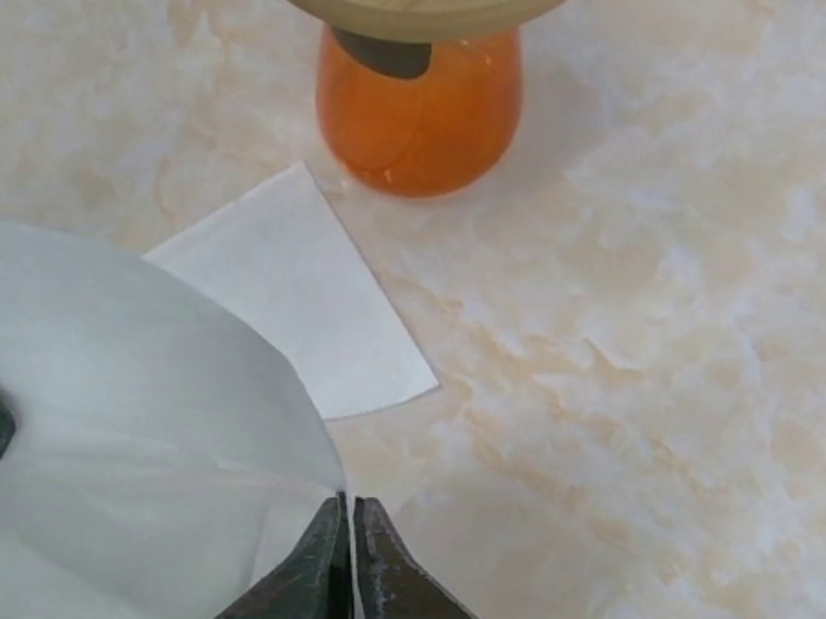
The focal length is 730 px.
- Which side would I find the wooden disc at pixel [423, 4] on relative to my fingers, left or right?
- Should be right.
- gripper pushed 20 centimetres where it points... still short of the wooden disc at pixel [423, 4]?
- Nope.
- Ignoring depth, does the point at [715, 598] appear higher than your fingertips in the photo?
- Nope.
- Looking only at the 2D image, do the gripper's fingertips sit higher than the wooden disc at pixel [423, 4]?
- Nope.
